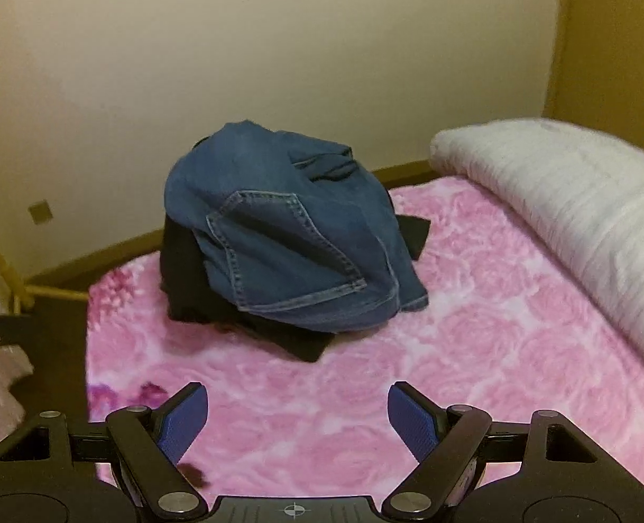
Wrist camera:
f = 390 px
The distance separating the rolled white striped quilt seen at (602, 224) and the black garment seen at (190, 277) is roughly 0.743 m.
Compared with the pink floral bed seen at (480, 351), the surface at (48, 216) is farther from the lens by 0.808 m.
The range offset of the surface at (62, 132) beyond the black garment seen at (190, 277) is 0.652 m.
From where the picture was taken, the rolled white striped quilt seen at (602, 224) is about 0.609 m away.
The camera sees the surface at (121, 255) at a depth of 1.613 m.
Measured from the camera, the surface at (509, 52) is 1.636 m away.
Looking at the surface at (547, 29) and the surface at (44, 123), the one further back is the surface at (547, 29).
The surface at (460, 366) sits 0.559 m from the camera.
